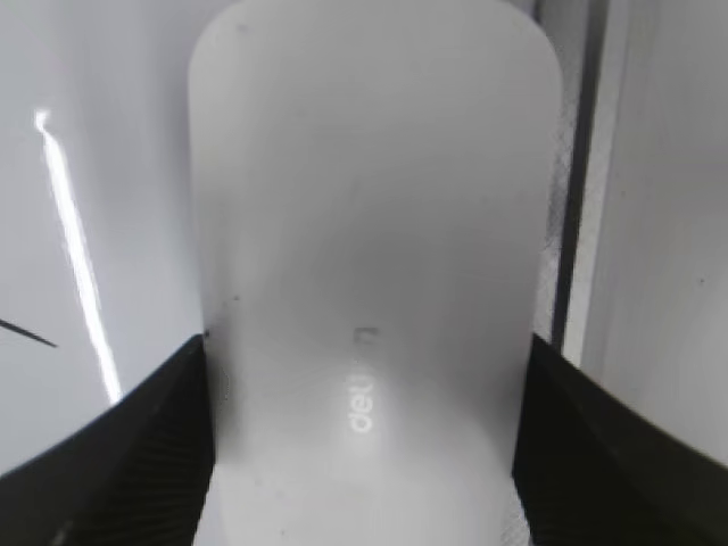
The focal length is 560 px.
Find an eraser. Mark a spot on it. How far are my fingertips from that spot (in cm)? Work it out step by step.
Where the fingertips would meet: pixel (361, 368), depth ≈ 12.1 cm
Eraser: pixel (370, 262), depth ≈ 9.2 cm
Forward = object depth − fingertip depth = 9.2 − 12.1 = -2.9 cm
Right of the fingertips ≈ 0.2 cm
Down from the fingertips ≈ -2.4 cm
Straight-line distance = √(forward² + right² + down²) = √((-2.9)² + 0.2² + (-2.4)²) = 3.8 cm
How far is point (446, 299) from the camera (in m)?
0.095
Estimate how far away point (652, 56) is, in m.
0.115
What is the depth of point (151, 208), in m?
0.138
